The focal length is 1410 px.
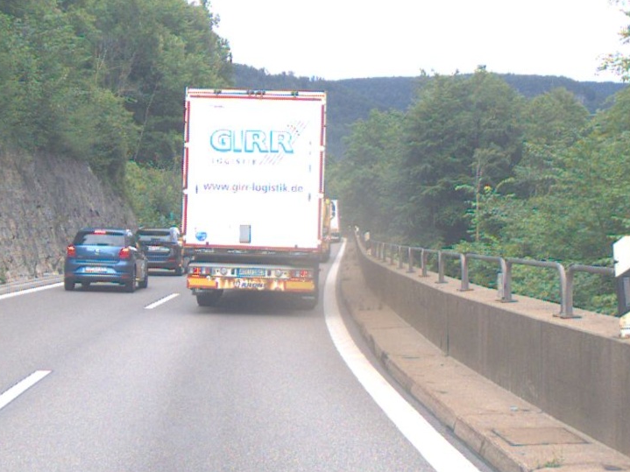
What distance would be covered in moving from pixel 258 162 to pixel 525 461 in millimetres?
16144

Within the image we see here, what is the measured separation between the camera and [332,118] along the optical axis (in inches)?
985

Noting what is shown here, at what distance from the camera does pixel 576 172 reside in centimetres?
4512

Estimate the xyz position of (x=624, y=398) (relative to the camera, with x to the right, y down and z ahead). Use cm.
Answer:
(197, 100, 927)

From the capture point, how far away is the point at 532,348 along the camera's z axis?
12055 millimetres

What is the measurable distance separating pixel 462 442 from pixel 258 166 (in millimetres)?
14463

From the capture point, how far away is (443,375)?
14408 mm

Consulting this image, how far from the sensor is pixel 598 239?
1521 inches

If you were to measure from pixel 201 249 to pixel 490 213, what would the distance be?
1333 inches

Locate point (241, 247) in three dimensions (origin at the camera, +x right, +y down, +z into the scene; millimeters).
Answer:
(-1303, 191, 24979)

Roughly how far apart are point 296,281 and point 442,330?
7807 millimetres

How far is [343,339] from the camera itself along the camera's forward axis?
2100cm

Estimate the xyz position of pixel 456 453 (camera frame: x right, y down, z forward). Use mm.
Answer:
(1017, 1500, 10370)

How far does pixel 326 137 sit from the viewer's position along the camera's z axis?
25067mm

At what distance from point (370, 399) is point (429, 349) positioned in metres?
3.85

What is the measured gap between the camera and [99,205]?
178ft

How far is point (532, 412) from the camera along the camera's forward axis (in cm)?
1152
